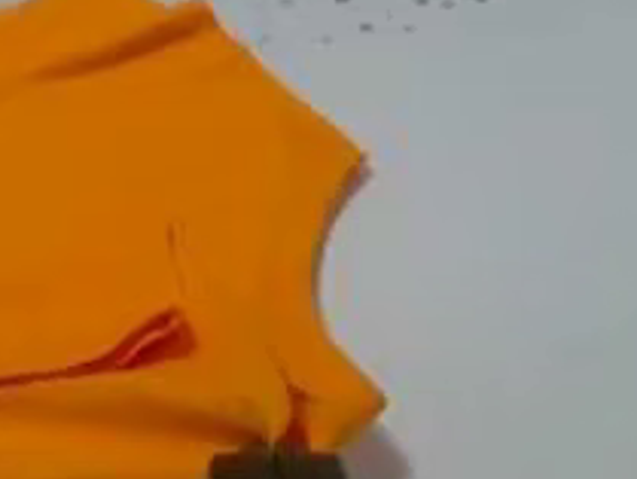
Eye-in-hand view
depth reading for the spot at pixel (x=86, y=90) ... 17.6 inches
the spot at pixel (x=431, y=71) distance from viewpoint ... 17.4 inches
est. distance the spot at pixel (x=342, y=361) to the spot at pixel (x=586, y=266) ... 3.5 inches
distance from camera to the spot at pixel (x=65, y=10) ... 20.4 inches
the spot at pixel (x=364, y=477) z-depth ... 10.2 inches
